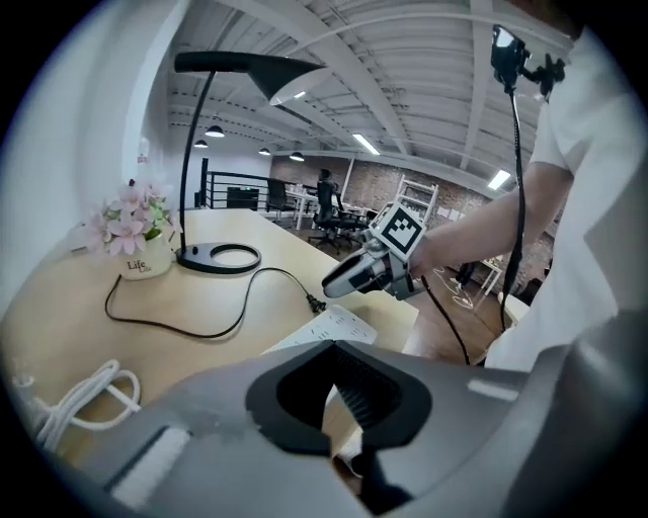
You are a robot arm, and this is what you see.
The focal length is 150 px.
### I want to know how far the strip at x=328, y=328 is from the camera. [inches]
8

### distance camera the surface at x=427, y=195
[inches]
136

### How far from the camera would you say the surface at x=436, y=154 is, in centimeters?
294

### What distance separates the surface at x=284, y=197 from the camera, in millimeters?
2734

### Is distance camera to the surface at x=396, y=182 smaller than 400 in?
Yes.

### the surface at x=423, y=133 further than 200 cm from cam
Yes.

